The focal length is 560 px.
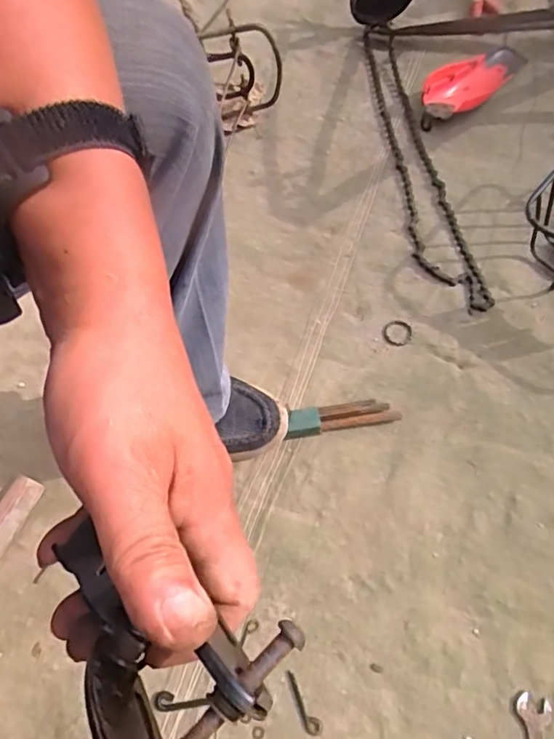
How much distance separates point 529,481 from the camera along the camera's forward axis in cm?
62.8

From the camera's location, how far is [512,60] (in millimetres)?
811

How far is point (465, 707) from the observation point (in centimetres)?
55.6

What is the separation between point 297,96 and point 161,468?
86.1 centimetres

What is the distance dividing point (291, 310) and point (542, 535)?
0.398 m

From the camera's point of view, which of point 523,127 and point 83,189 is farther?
point 523,127

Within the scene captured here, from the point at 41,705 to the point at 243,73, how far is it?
0.847 m

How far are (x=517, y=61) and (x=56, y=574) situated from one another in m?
0.926

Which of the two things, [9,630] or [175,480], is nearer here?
[175,480]

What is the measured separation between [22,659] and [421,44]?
3.291ft

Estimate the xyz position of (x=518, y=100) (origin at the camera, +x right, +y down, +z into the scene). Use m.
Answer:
(0.348, -0.389, 0.806)

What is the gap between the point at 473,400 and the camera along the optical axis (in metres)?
0.666

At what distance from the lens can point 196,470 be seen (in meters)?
0.199

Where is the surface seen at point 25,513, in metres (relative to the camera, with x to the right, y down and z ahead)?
(-0.292, 0.167, 0.650)

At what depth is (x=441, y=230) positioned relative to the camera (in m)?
0.758

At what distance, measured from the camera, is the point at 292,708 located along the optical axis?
571mm

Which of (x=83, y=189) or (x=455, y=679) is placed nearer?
(x=83, y=189)

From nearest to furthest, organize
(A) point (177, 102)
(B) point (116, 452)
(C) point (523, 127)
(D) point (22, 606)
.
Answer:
(B) point (116, 452), (A) point (177, 102), (D) point (22, 606), (C) point (523, 127)

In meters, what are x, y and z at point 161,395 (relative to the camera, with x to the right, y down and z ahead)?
(-0.041, 0.009, 0.197)

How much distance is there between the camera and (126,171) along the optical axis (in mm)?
226

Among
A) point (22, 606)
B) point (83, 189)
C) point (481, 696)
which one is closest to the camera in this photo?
point (83, 189)

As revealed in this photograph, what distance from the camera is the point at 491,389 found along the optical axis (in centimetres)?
67.1

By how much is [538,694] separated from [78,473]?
22.66 inches
